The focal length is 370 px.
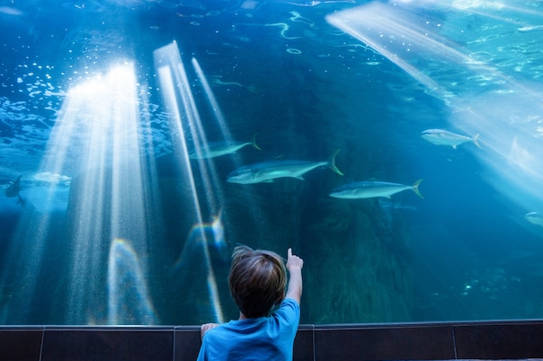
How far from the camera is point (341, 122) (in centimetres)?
1395

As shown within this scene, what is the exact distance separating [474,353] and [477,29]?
9467 mm

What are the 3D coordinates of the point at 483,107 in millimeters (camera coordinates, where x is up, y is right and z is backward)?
(2921, 8442, -14876)

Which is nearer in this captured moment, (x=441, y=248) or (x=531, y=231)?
(x=441, y=248)

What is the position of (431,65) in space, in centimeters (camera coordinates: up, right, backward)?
(362, 503, -1169)

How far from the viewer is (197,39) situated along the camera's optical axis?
1021cm

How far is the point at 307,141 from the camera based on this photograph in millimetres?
13710

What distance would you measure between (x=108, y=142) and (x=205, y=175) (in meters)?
7.44

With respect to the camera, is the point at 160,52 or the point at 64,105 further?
the point at 64,105

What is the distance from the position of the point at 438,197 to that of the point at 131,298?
20633 mm

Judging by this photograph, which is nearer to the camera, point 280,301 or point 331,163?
point 280,301

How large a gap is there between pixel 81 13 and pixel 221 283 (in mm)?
7609

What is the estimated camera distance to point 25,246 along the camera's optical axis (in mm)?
24392

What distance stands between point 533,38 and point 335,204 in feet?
23.5

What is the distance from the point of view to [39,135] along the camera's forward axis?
53.0ft

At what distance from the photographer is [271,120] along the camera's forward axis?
13.1 metres

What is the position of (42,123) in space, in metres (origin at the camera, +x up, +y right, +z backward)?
(2.33, -9.35, -15.05)

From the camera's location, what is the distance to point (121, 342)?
11.6ft

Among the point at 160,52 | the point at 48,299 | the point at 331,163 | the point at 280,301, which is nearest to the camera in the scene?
the point at 280,301

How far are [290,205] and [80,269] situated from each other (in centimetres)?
879

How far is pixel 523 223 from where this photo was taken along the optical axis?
2856cm

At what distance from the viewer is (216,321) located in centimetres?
957

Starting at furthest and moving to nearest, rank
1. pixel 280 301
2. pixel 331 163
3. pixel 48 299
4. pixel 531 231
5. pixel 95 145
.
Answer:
pixel 531 231 → pixel 95 145 → pixel 48 299 → pixel 331 163 → pixel 280 301
